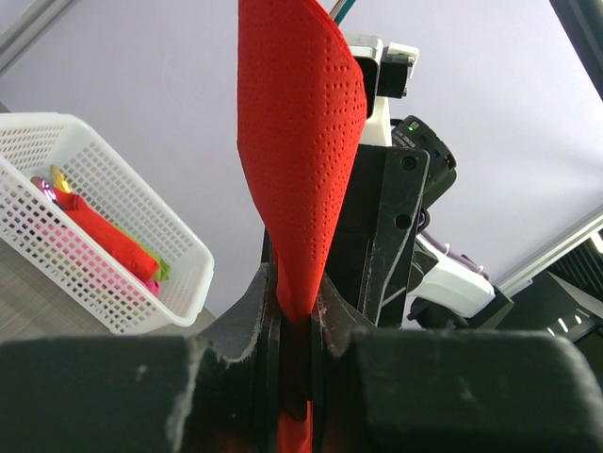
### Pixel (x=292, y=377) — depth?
~9.9 centimeters

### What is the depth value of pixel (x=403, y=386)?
~3.1 centimeters

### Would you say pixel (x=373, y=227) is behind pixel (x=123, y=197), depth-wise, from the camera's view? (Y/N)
N

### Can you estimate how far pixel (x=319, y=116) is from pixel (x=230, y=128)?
~70.4 centimeters

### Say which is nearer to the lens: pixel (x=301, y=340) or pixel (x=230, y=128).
Pixel (x=301, y=340)

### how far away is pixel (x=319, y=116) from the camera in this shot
~8.0 centimeters

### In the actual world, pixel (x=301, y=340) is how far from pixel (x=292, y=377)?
~1.0 centimeters

